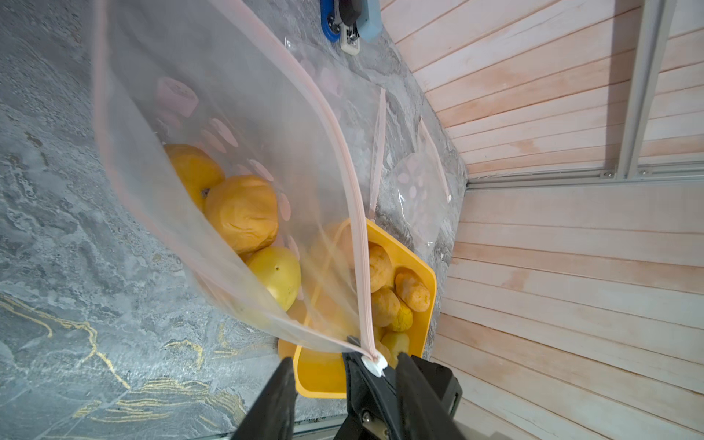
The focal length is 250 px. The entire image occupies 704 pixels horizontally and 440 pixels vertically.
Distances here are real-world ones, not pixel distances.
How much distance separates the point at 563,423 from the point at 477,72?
0.768 meters

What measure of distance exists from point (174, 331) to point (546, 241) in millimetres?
869

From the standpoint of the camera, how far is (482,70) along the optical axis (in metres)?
0.524

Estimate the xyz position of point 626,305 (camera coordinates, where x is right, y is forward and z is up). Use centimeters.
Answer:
(64.5, 56.4, -17.1)

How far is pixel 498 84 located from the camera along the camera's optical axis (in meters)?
0.540

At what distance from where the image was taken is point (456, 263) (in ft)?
2.724

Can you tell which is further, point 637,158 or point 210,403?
point 637,158

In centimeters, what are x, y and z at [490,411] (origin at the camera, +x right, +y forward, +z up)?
(38.7, 65.4, -46.5)

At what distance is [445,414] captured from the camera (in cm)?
6.5

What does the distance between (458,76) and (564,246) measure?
1.675 ft

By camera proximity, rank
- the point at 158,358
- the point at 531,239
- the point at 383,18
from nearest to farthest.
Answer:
the point at 158,358, the point at 383,18, the point at 531,239

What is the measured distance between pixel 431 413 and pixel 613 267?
32.40 inches

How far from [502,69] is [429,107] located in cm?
16.4

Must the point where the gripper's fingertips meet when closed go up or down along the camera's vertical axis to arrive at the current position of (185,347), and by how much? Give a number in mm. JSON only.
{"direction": "down", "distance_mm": 80}

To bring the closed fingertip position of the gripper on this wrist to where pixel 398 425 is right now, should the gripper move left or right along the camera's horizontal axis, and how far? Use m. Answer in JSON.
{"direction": "right", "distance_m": 0.036}

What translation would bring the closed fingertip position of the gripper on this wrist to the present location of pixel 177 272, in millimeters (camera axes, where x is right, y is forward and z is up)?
(-186, 177, 1)

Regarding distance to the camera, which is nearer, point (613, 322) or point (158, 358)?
point (158, 358)

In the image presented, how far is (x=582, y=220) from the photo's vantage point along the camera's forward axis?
65.7 centimetres

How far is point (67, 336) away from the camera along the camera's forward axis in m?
0.218

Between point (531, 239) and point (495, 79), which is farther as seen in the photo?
point (531, 239)

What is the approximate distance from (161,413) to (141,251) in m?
0.168

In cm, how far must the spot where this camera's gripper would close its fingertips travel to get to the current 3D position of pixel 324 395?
29.5

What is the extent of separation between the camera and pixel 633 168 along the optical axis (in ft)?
1.912

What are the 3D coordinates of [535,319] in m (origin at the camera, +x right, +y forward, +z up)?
(0.507, 0.657, -0.236)

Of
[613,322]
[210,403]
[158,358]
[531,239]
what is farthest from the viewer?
[531,239]

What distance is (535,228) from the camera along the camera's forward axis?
2.357 ft

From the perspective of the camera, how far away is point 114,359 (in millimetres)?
240
